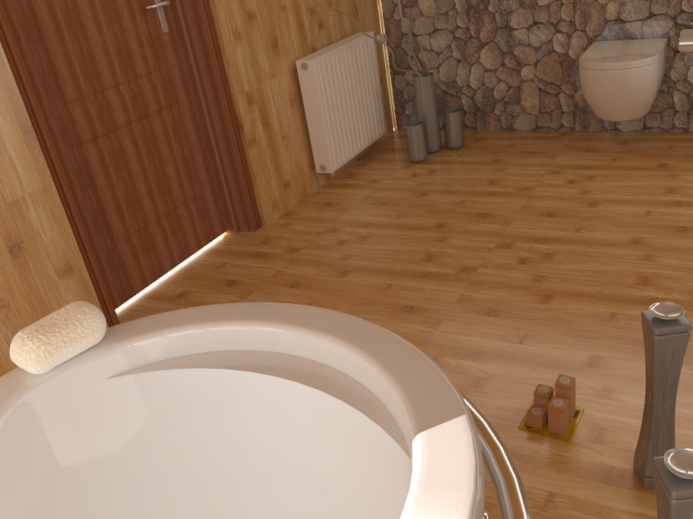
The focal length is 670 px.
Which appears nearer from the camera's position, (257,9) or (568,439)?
(568,439)

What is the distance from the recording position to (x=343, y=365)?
111cm

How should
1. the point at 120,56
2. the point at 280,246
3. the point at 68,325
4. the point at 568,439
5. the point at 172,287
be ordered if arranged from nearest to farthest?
the point at 68,325 < the point at 568,439 < the point at 120,56 < the point at 172,287 < the point at 280,246

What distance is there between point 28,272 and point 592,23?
3010 mm

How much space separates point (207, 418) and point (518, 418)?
0.96 m

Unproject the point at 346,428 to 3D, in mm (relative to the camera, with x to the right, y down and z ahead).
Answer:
(-1, 291, 1158)

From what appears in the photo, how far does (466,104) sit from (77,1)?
238 cm

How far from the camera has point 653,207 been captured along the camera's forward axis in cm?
289

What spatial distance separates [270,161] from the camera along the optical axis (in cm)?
334

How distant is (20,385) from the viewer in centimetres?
114

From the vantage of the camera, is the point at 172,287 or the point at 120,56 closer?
the point at 120,56

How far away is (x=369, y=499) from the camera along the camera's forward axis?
3.79ft

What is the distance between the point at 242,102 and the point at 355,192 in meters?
0.80

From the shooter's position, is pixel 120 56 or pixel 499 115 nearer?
pixel 120 56

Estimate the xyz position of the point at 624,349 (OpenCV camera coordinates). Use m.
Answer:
(0.86, 0.28, 2.06)

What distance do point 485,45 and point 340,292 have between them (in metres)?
2.04

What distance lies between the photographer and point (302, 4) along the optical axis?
3438 mm

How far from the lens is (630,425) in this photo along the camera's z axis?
1775mm

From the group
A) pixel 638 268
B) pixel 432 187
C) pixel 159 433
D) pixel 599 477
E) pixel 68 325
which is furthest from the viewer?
pixel 432 187

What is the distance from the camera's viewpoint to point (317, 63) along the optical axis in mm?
3388

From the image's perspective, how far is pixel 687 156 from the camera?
3.32 m

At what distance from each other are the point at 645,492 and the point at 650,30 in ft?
8.87

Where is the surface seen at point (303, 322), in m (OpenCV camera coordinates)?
(-0.07, 0.11, 1.17)
